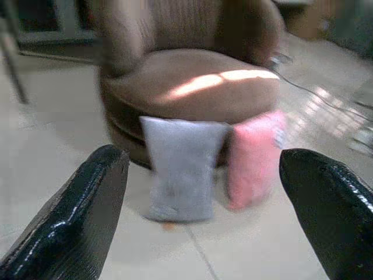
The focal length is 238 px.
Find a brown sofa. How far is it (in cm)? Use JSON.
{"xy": [192, 87], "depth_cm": 83.3}
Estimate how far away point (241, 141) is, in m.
0.792
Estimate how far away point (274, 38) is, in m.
1.032
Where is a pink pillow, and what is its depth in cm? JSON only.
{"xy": [254, 157], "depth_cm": 83.4}
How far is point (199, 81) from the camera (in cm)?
85.5
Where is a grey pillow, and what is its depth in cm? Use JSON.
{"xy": [180, 165], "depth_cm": 72.6}
